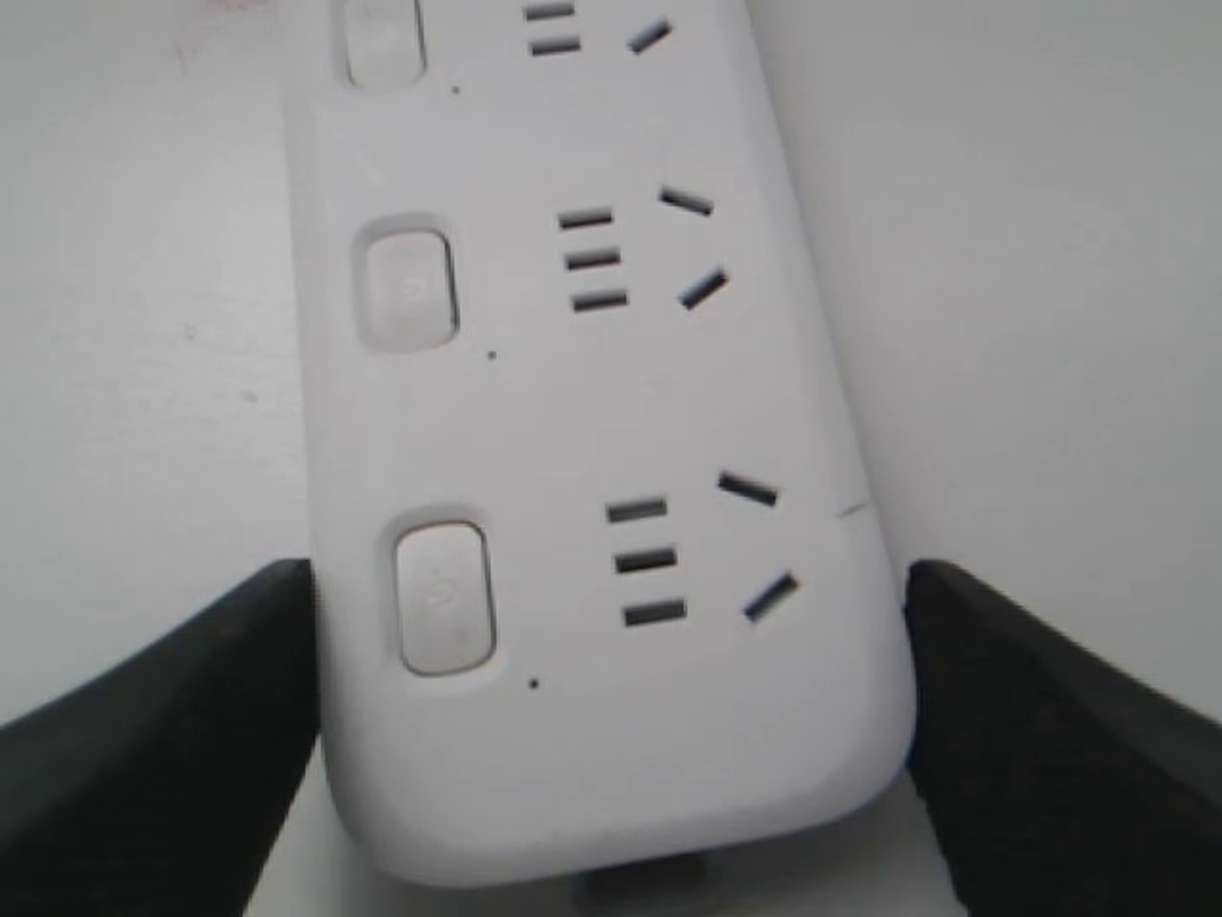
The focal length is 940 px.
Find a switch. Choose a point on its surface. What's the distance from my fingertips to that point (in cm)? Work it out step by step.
Where the fingertips would meet: at (620, 666), depth: about 12.0 cm
Switch: at (440, 558), depth: about 11.1 cm
Forward = object depth - fingertip depth = 11.1 - 12.0 = -0.9 cm
Right of the fingertips: about -2.1 cm
Down from the fingertips: about -1.5 cm
Distance = sqrt(forward^2 + right^2 + down^2) = sqrt((-0.9)^2 + (-2.1)^2 + (-1.5)^2) = 2.7 cm
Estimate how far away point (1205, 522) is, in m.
0.143
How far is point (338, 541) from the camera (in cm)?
11.2
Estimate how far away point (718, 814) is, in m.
0.104
